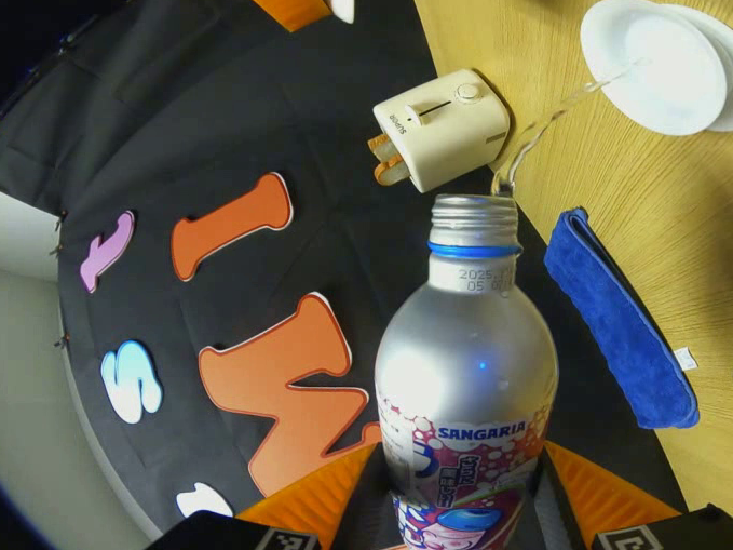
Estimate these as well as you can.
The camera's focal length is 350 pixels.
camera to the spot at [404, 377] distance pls 95 mm
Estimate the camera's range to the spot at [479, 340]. 88 mm
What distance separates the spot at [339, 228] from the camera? 627 mm
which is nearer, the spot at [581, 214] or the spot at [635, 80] the spot at [635, 80]
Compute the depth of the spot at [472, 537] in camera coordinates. 94 mm
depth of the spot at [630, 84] 121 mm
